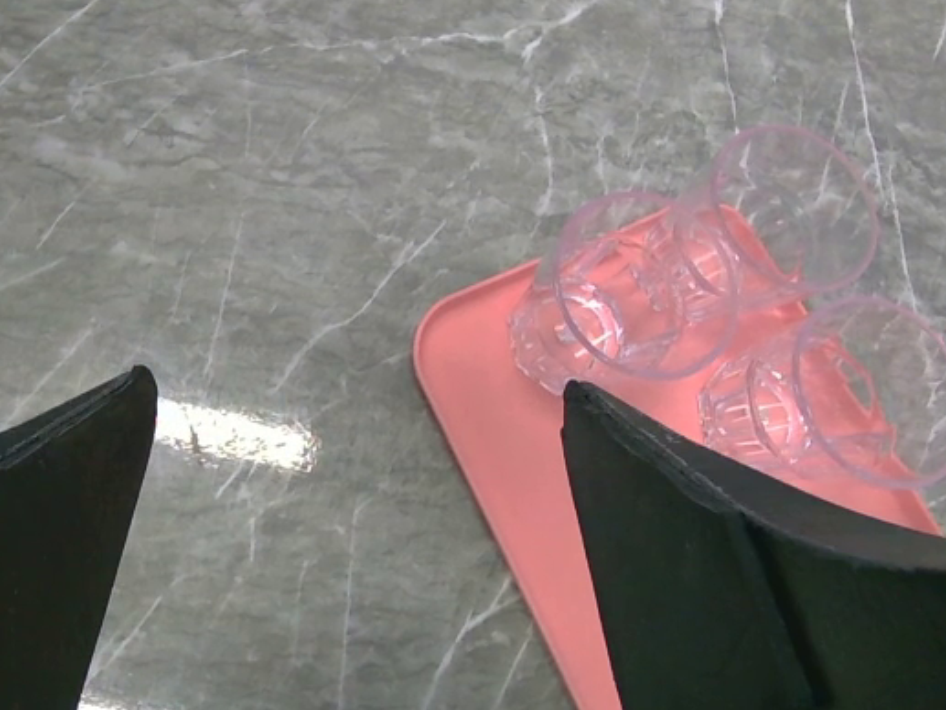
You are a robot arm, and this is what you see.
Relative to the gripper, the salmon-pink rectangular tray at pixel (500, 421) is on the right.
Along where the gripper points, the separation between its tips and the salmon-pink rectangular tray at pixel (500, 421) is 11cm.
